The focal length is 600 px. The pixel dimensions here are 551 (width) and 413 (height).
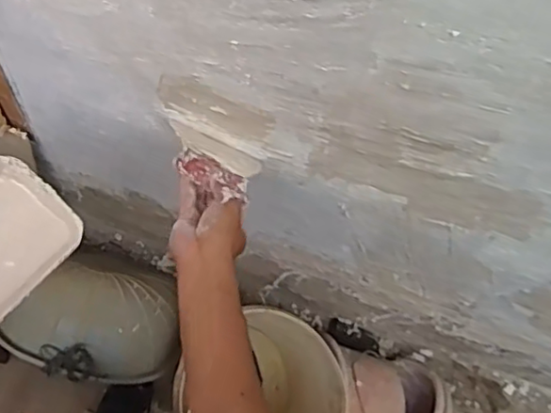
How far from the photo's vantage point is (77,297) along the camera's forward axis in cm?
117.7

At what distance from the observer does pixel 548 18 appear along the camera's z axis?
1.238 feet

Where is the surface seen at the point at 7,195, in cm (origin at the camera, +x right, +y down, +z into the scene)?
(-27.4, -0.9, 58.2)

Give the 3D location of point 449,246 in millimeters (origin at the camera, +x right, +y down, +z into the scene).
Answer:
(206, 42, 818)

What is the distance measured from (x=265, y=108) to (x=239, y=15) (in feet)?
0.522

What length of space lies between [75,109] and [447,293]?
65.1 cm

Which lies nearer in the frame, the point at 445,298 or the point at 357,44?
the point at 357,44

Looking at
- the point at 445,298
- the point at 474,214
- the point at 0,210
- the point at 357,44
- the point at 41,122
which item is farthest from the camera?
the point at 445,298

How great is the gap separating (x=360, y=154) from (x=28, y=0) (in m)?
0.368

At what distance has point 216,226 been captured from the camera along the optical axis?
1.910 ft

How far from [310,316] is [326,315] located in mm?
45

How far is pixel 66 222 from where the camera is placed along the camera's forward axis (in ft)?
1.899

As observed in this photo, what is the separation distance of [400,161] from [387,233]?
0.812ft

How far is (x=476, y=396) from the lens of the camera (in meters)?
1.706

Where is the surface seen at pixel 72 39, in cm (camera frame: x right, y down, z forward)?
(-21.0, -17.1, 58.0)

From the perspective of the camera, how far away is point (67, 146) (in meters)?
0.991

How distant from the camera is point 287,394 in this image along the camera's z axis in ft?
5.155

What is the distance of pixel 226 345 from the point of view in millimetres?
525

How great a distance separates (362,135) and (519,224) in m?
0.208

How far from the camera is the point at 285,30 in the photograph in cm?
45.8

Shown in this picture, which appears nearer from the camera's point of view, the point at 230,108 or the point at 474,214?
the point at 230,108

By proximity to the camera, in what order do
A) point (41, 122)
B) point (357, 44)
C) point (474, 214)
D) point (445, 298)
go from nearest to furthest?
point (357, 44) < point (474, 214) < point (41, 122) < point (445, 298)
